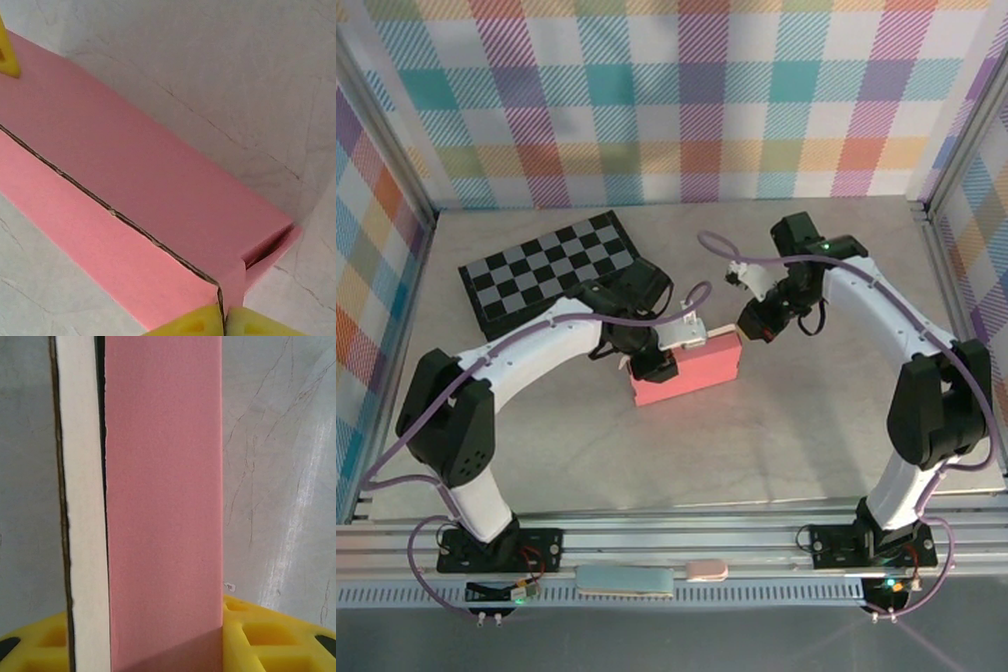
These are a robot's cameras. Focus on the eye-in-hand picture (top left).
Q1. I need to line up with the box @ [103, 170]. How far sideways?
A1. Left by 0.036 metres.

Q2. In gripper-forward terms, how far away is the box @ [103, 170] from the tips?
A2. About 0.040 metres.

